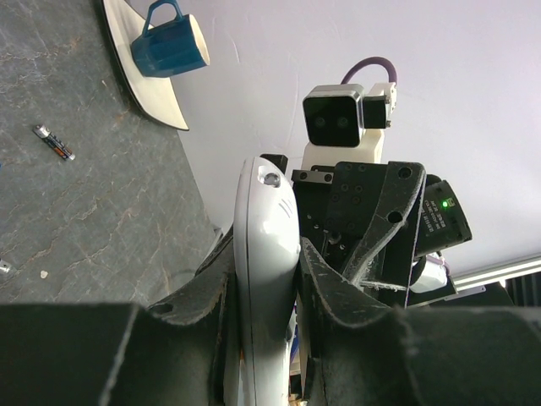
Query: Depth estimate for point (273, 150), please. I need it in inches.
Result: 29.1 inches.
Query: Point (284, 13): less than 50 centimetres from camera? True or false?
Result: False.
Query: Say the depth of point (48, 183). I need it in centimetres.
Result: 29.9 centimetres.
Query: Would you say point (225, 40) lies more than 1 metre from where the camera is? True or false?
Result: False.
